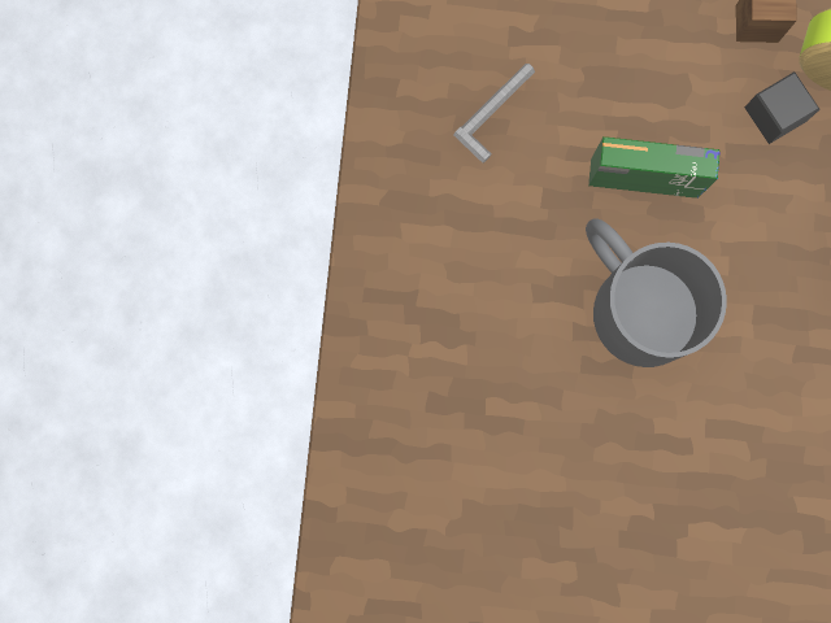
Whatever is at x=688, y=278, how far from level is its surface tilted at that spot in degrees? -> 89 deg.
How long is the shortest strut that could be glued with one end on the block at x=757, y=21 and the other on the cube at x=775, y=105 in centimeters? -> 3.3 cm.
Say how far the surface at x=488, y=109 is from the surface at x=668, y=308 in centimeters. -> 19.2 cm.
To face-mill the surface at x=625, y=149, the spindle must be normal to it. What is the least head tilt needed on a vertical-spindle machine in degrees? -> 0 deg.
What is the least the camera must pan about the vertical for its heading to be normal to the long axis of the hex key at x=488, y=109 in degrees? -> 45 deg.
